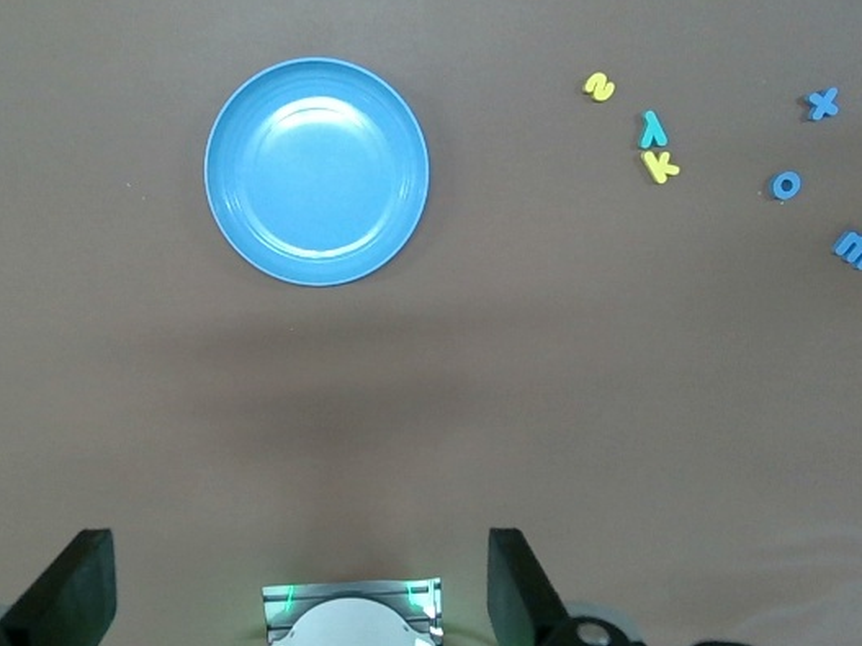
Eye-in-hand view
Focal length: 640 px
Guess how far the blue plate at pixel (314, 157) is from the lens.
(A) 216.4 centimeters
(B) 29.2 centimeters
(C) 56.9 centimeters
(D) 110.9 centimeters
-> (C)
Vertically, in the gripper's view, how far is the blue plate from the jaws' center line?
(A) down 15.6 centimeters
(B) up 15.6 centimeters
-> (B)
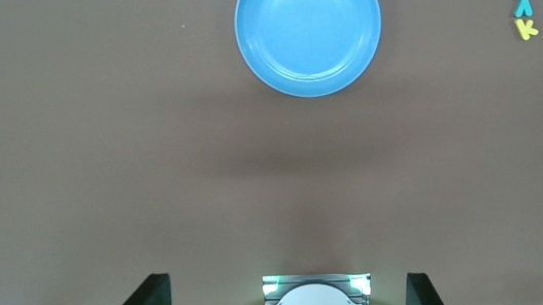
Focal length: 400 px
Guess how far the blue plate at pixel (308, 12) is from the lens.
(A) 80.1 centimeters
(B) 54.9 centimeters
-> (B)
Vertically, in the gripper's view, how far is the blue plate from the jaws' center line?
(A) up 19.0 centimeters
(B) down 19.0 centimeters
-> (A)
